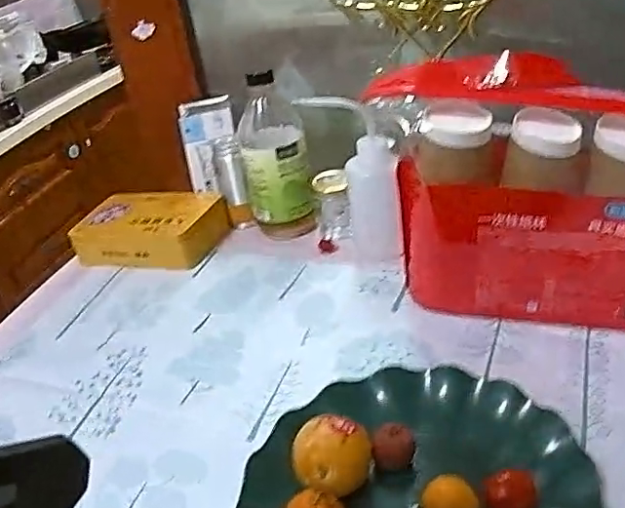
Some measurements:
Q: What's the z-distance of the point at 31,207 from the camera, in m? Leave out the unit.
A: 1.522
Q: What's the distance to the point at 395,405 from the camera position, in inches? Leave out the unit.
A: 17.2
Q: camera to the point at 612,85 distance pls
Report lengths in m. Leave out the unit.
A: 0.594
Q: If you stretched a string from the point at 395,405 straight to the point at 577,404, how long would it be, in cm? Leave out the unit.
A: 15.0
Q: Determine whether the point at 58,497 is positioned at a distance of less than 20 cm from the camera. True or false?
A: true
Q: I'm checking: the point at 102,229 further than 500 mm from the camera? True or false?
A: true
